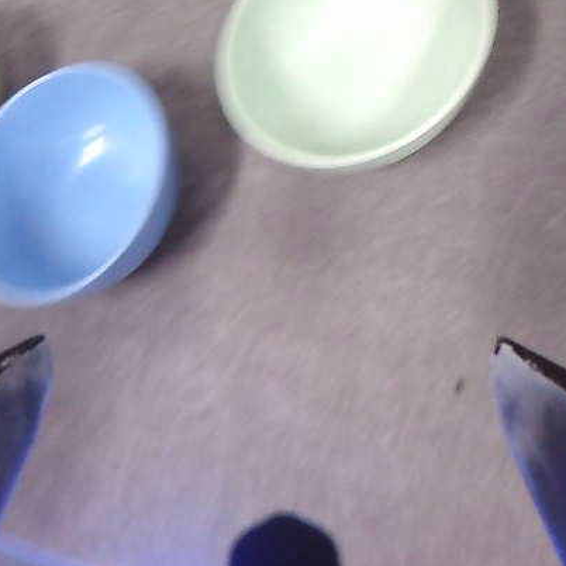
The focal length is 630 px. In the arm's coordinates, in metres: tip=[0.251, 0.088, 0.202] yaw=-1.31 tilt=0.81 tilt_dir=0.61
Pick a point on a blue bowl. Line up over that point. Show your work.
Blue bowl: pixel (62, 183)
Going straight down, the gripper lands at: (402, 427)
Gap right in the image ≈ -0.207 m
Gap up in the image ≈ 0.152 m
Image right, in the arm's axes = (cos(yaw), sin(yaw)) = (cos(-1.31), sin(-1.31)) = (0.258, -0.966)
Image up, in the arm's axes = (-sin(yaw), cos(yaw)) = (0.966, 0.258)
Move = gap right × image right + gap up × image up = -0.207 × (0.258, -0.966) + 0.152 × (0.966, 0.258) = (0.093, 0.239) m
New position = tip + move = (0.251, 0.088) + (0.093, 0.239) = (0.344, 0.327) m
Length of the move = √(0.093² + 0.239²) = 0.256 m
Lined up to begin with (within 0.02 m)? 0.256 ≥ 0.02, so no
